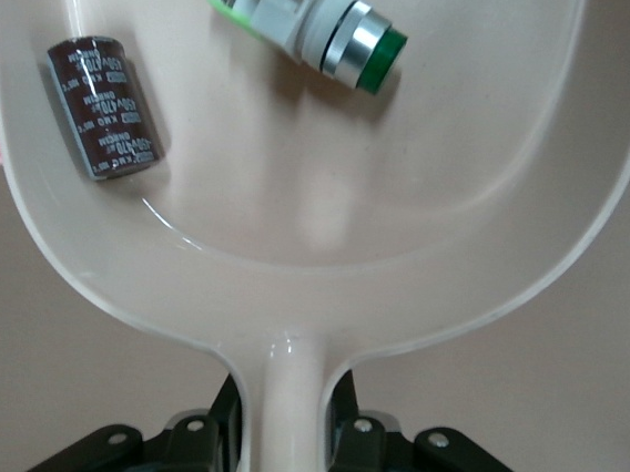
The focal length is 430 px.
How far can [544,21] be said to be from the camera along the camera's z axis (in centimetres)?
15.9

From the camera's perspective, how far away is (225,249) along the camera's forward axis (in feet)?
0.61

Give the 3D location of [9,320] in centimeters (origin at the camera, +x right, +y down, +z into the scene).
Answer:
(-27.9, 7.8, 38.8)

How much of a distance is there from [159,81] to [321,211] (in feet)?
0.28

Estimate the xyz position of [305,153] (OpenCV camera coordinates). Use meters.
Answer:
(-0.004, -0.035, 0.183)

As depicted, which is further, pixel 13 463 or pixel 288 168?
pixel 13 463

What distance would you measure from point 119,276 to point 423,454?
114mm

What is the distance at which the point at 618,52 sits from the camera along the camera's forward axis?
144 mm

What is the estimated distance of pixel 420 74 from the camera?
17.1 centimetres

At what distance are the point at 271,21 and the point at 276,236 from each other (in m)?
0.08

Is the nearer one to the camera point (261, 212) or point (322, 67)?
point (322, 67)

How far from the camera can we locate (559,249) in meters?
0.14

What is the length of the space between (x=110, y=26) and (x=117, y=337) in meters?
0.30

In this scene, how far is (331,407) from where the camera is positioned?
0.443ft

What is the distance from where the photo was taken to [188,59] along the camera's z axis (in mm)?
176

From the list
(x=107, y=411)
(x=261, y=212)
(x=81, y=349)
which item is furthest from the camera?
(x=107, y=411)

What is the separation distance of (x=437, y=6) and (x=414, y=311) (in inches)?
4.55

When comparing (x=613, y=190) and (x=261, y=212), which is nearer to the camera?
(x=613, y=190)

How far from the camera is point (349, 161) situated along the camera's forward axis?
0.18m

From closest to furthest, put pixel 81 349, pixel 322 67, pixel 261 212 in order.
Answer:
pixel 322 67 < pixel 261 212 < pixel 81 349

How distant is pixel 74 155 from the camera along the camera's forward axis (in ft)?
0.55

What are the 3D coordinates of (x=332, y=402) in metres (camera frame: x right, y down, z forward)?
(0.006, 0.053, 0.135)

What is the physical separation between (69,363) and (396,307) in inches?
14.79
